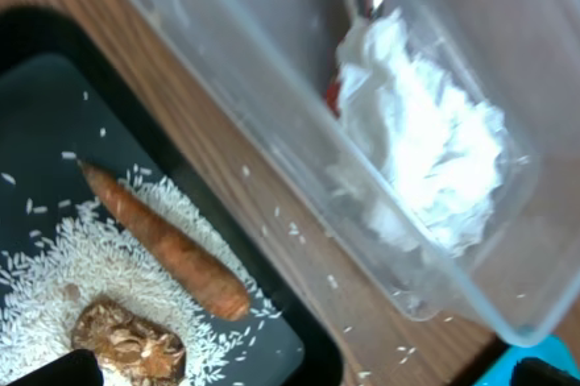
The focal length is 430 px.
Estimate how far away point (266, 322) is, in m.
0.287
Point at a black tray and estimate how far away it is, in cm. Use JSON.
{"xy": [25, 41], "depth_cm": 22.8}
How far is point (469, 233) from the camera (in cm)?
33.5
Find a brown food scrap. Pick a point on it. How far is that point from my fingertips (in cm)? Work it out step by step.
Where the fingertips would meet: at (303, 373), depth ≈ 9.5 cm
Brown food scrap: at (137, 348), depth ≈ 23.7 cm
Forward = object depth - fingertip depth = 23.7 - 9.5 = 14.2 cm
Right of the fingertips ≈ -9.4 cm
Down from the fingertips ≈ 3.6 cm
Distance = √(forward² + right² + down²) = √(14.2² + (-9.4)² + 3.6²) = 17.4 cm
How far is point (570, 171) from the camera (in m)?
0.339
